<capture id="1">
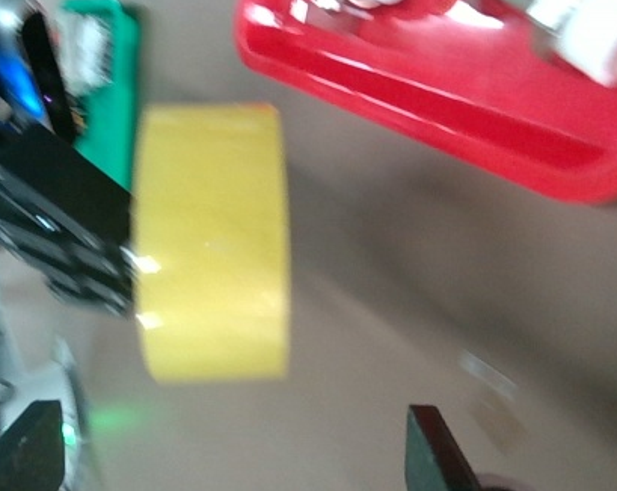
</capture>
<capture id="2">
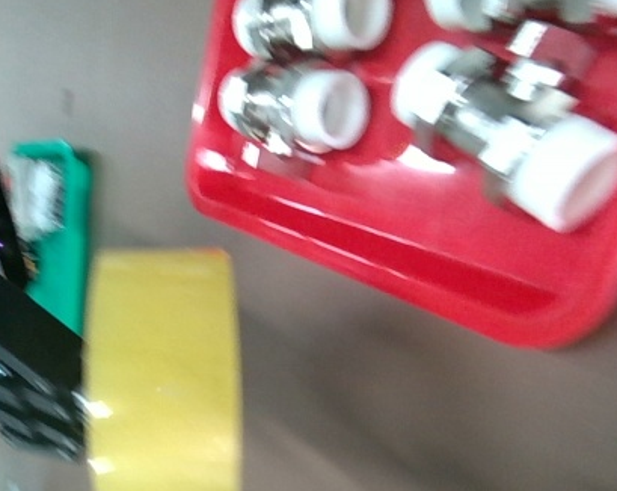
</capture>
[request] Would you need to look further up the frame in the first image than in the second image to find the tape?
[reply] Yes
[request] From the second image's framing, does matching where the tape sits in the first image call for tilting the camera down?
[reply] Yes
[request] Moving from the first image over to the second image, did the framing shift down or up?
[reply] Up
